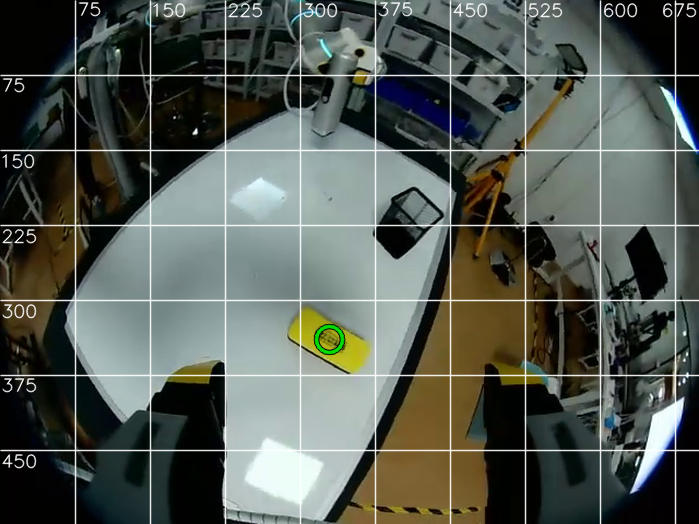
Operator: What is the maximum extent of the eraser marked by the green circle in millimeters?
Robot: 114 mm
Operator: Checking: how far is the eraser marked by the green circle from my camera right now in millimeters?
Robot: 297 mm
